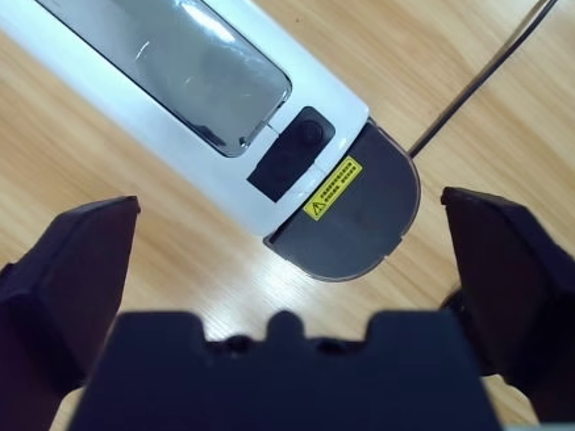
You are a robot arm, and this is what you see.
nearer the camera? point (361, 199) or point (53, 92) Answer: Point (361, 199)
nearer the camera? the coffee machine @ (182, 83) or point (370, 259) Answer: The coffee machine @ (182, 83)
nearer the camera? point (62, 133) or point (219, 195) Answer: Point (219, 195)
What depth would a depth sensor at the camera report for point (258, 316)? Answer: About 16.8in
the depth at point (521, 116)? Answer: About 16.8in
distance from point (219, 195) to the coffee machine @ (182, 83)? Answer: About 2.3in
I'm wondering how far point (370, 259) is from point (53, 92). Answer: About 13.7in
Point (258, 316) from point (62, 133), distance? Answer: About 10.8in
